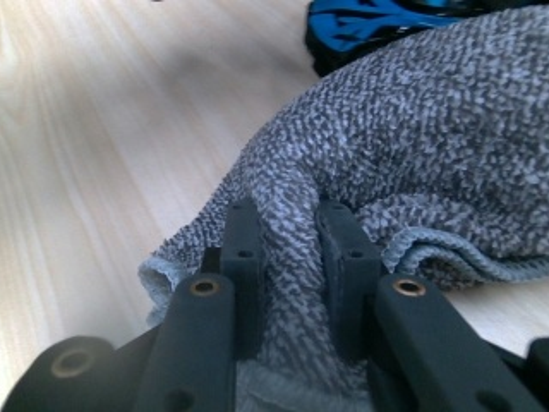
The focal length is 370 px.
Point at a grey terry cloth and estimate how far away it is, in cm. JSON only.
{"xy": [452, 134], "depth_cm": 8.6}
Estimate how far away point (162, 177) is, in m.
0.155
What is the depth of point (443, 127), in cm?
8.6
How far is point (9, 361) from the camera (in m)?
0.134
